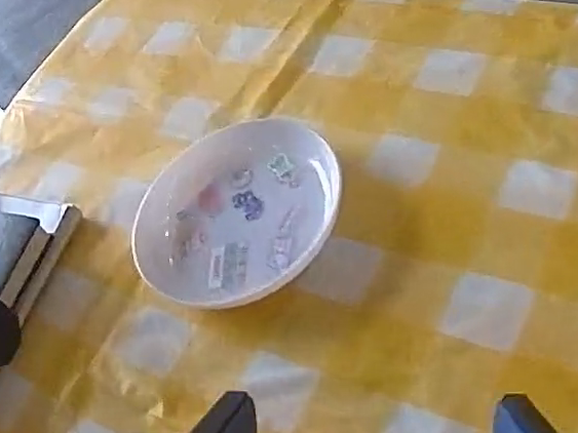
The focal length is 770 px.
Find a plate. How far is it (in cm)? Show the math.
Location: (246, 205)
Opposite edges: (159, 293), (318, 135)
Span in pixels = √((318 - 159)² + (293 - 135)²) = 224 px
Actual span ≈ 9.7 cm
Distance = focal length × actual span / span in pixels = 770 × 9.7 / 224 = 33.3 cm
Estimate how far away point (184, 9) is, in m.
0.457
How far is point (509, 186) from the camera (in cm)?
30.7
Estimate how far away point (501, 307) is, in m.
0.277
